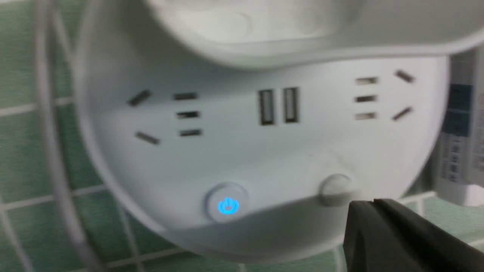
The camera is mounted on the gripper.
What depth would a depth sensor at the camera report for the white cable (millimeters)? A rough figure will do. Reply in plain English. Its depth is about 125 millimetres.
